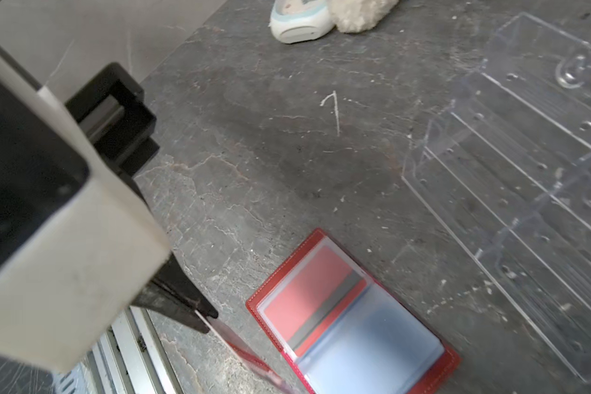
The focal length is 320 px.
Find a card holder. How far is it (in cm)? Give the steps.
Pixel: (367, 359)
Opposite edges: (305, 385), (389, 293)
Size in pixels = √((389 - 305)² + (385 - 293)²) = 125 px
Actual size ≈ 10.0 cm
Depth = focal length × actual size / size in pixels = 320 × 10.0 / 125 = 25.6 cm
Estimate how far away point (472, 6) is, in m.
0.370
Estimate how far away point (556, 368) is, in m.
0.216
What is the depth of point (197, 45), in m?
0.562
